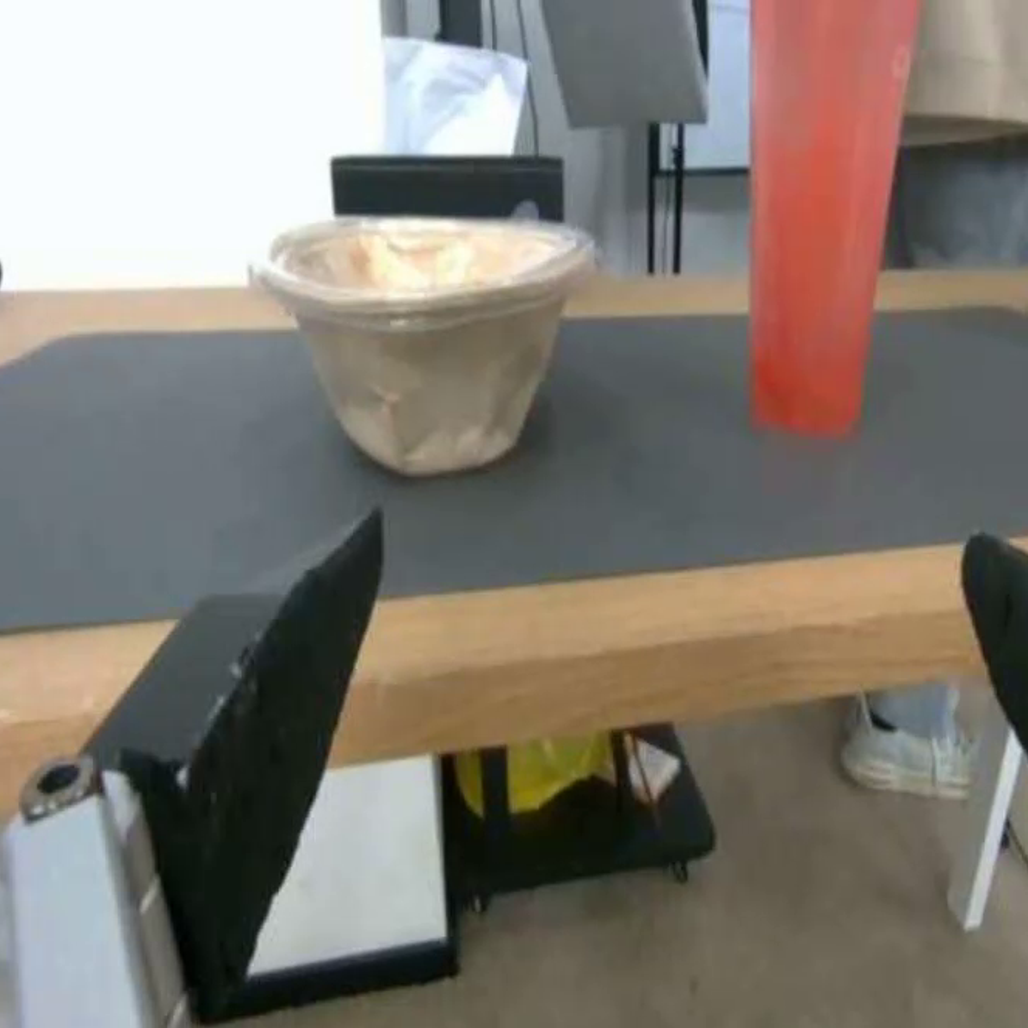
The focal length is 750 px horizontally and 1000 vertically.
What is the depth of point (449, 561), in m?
0.261
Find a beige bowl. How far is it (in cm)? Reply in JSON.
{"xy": [423, 355], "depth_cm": 27.2}
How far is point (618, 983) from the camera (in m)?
1.051
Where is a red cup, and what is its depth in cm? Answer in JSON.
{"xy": [818, 215], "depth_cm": 33.0}
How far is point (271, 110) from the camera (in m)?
0.726
